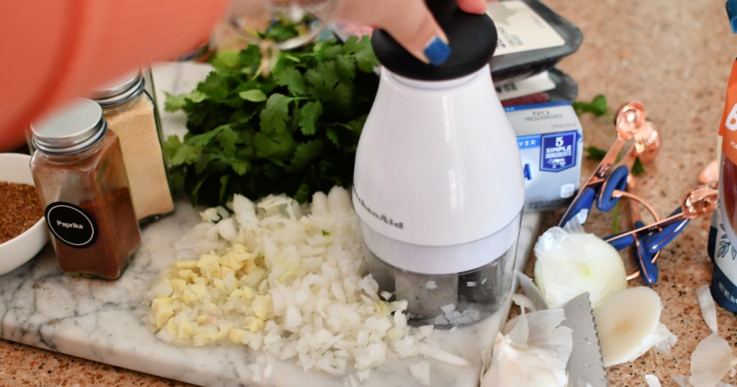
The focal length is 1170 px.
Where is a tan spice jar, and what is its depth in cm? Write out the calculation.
Position in the image: (138, 143)
Opposite edges: (120, 78), (158, 216)
Size in pixels = √((158 - 120)² + (216 - 78)²) = 143 px
Physical size ≈ 9.3 cm
Distance = focal length × physical size / size in pixels = 1170 × 9.3 / 143 = 76.1 cm
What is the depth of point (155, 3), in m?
0.507
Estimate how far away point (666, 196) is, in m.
0.814
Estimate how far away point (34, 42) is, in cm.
49.3
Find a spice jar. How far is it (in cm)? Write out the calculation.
Position in the image: (84, 191)
Opposite edges: (66, 108), (104, 277)
Size in pixels = √((104 - 66)² + (277 - 108)²) = 173 px
Physical size ≈ 10.5 cm
Distance = focal length × physical size / size in pixels = 1170 × 10.5 / 173 = 71.0 cm
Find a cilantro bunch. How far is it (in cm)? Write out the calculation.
Position in the image: (273, 122)
Opposite edges: (170, 170), (376, 77)
Size in pixels = √((376 - 170)² + (170 - 77)²) = 226 px
Physical size ≈ 15.1 cm
Distance = focal length × physical size / size in pixels = 1170 × 15.1 / 226 = 78.2 cm
